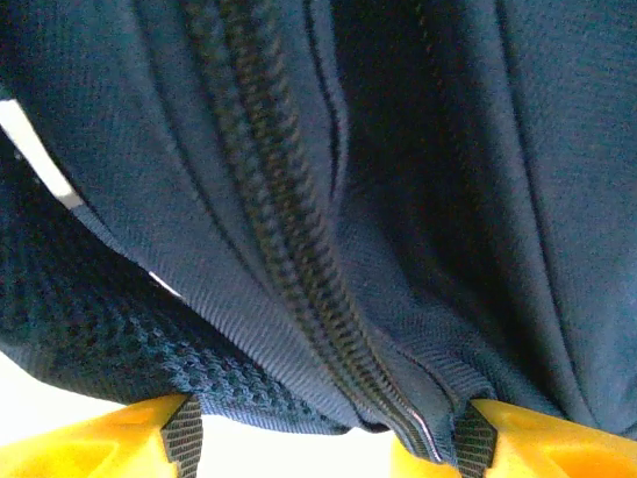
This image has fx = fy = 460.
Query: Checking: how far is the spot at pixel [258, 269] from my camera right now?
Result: roughly 6.7 centimeters
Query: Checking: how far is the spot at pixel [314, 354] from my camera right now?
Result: roughly 7.4 centimeters
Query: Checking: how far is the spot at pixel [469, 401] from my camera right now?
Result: roughly 8.7 centimeters
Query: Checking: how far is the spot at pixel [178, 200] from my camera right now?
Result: roughly 6.3 centimeters
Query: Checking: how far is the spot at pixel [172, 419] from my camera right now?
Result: roughly 7.8 centimeters
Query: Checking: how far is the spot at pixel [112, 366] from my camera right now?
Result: roughly 8.3 centimeters
